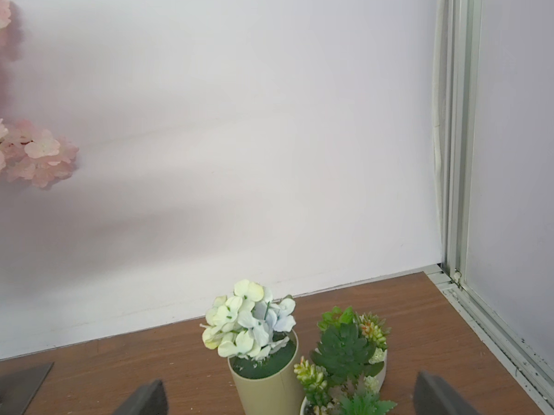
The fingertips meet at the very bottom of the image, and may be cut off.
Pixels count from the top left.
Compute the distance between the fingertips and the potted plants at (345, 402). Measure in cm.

about 23.0 cm

